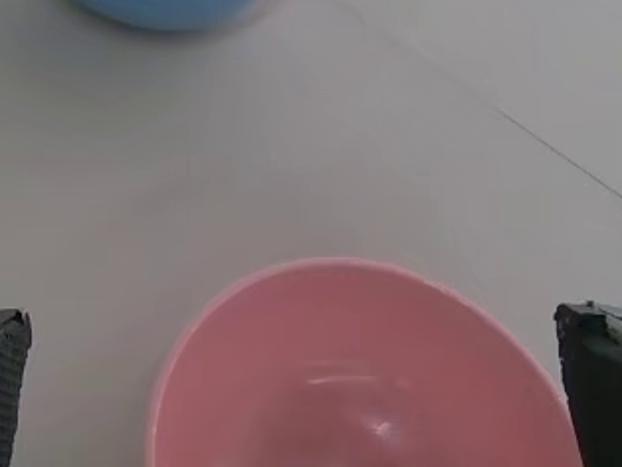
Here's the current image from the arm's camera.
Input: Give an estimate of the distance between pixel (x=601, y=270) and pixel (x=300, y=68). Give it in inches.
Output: 6.6 inches
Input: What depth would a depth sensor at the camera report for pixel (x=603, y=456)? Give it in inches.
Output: 3.6 inches
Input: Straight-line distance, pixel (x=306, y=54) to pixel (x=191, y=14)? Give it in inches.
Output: 3.0 inches
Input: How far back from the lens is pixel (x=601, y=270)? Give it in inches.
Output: 14.7 inches
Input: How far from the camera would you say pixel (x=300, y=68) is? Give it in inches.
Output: 14.9 inches
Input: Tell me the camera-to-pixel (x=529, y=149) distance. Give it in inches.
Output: 16.0 inches
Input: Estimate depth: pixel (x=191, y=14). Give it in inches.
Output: 12.8 inches
